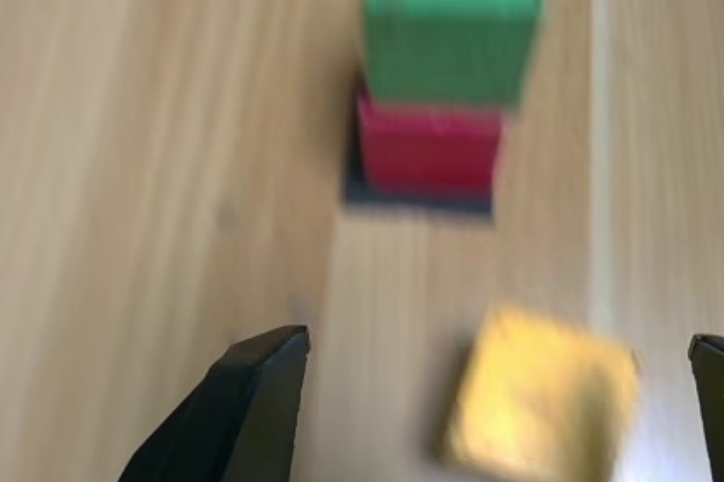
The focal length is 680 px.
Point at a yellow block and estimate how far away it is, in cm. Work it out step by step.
Position in the image: (533, 401)
Opposite edges: (459, 378), (629, 431)
Size in pixels = √((629 − 459)² + (431 − 378)²) = 178 px
True size ≈ 4.2 cm
Distance = focal length × true size / size in pixels = 680 × 4.2 / 178 = 16.0 cm
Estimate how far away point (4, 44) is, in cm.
22.8
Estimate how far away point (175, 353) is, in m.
0.197
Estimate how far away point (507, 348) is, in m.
0.165
